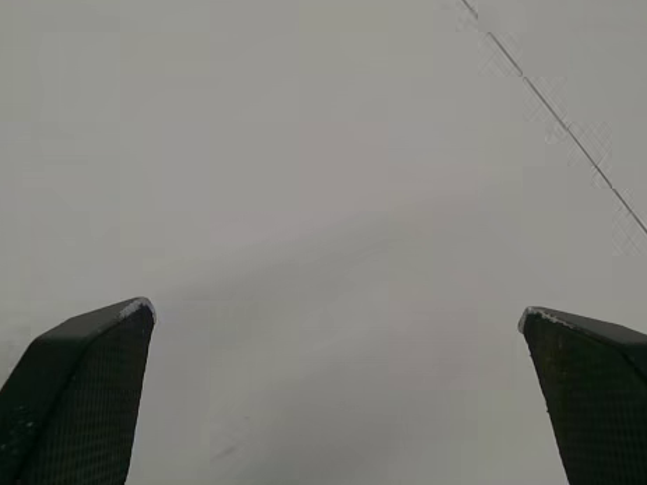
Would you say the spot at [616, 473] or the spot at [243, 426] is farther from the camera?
spot at [243, 426]
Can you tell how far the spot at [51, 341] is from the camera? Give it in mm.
70
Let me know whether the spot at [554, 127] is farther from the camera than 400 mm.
No
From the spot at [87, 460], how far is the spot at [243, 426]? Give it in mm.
76
